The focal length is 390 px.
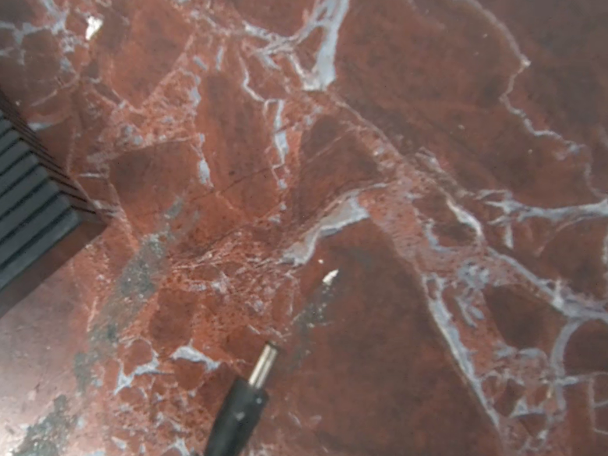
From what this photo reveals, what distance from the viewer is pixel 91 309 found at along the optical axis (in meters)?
0.107

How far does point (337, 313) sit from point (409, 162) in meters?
0.051

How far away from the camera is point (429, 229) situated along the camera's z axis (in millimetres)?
142

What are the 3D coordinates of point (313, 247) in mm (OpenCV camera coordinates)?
(2, 6, 130)

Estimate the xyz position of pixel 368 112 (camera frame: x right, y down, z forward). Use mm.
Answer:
(18, -34, 137)

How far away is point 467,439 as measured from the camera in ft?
0.474

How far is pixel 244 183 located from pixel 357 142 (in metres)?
0.039

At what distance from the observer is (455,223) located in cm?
14.5

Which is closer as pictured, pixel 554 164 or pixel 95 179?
pixel 95 179

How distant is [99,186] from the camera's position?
109 millimetres

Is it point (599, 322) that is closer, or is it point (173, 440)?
point (173, 440)

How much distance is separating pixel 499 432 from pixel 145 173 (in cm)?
14.1

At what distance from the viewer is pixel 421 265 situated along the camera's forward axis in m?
0.141

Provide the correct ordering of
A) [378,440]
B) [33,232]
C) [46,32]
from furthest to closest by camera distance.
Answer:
[378,440] → [46,32] → [33,232]

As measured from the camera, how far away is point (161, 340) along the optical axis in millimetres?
113

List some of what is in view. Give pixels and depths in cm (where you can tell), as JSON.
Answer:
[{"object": "marble floor", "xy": [565, 85], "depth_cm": 15.9}, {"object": "black plug", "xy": [248, 388]}]

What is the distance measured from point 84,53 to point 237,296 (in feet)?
0.274

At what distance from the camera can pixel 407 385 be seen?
13.8 centimetres
